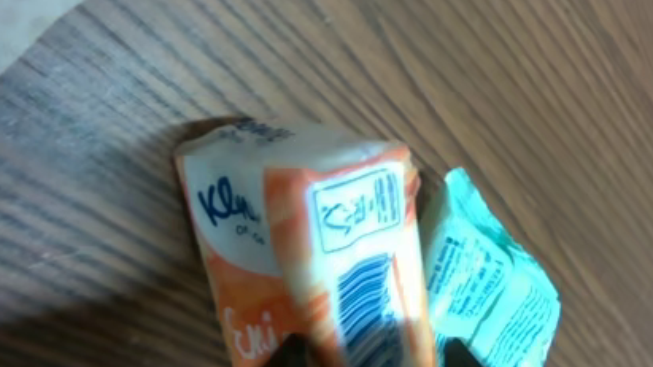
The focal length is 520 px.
**Tell me the distance from the viewpoint to the teal foil pouch at pixel (x=488, y=288). Give it in cm. Leave out the unit.**
15.4

**Which has the larger distance to the camera, the orange-and-white plastic packet at pixel (x=339, y=254) or the spot at (x=602, y=170)?**
spot at (x=602, y=170)

**the camera and the black-striped barcode at pixel (x=372, y=316) less than 6 centimeters apart? Answer yes or no.**
no

**Estimate how far from the lens the spot at (x=375, y=331) is. Give it in cm. Leave out the unit.**
8.8

